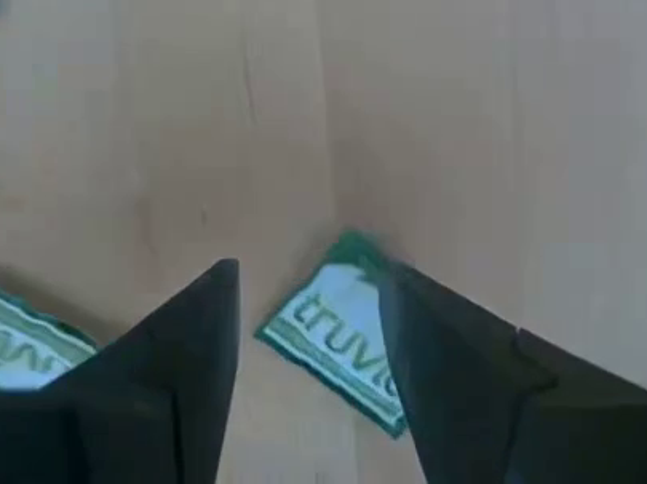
Determine the axial distance between the fingertips and the green sachet at (323, 328). Report lengths in cm. Answer: 1.9cm
What would it take, sideways and vertically, for the arm to point at the green sachet at (323, 328), in cm? Answer: right 0.6cm; down 2.5cm
